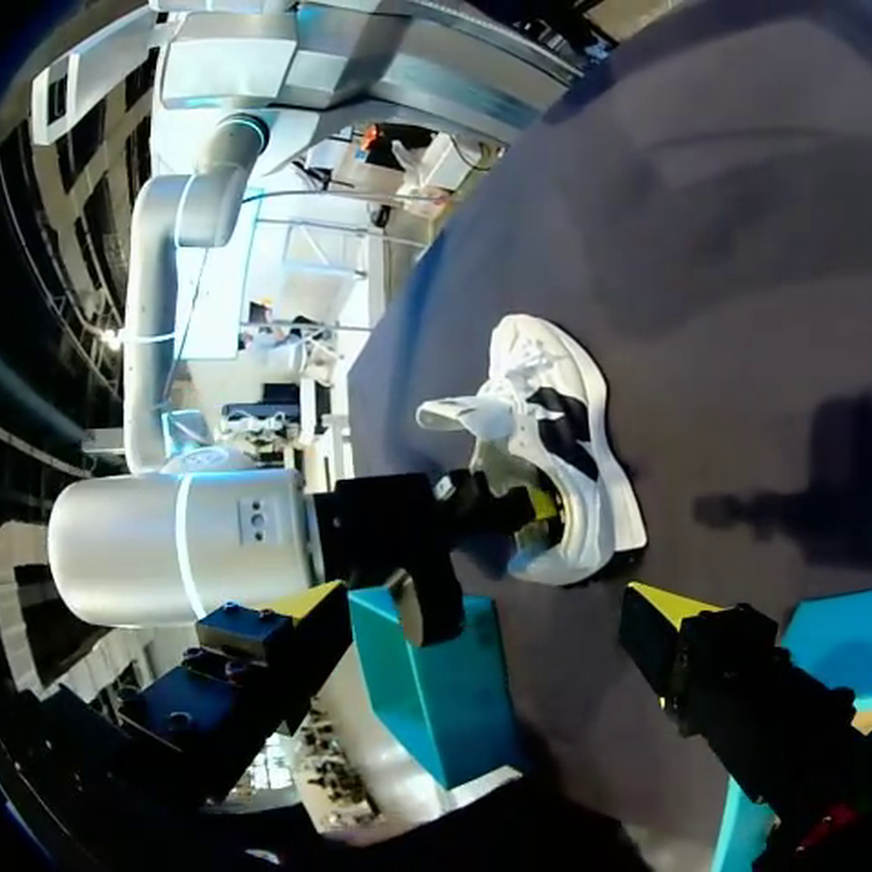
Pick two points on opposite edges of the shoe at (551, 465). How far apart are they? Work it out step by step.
Real size: about 21.0 cm
Edges: (489, 364), (609, 560)
Size in the image = sqrt((609 - 489)^2 + (560 - 364)^2) = 230 px
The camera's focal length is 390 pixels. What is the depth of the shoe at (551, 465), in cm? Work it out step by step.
Distance from the camera = focal length * real size / size in the image = 390 * 21.0 / 230 = 35.6 cm
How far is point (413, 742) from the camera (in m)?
0.55
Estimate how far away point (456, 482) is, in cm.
24.1
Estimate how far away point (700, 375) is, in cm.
28.0
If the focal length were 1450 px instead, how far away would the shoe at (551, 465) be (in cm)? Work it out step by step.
Distance from the camera = focal length * real size / size in the image = 1450 * 21.0 / 230 = 132.4 cm
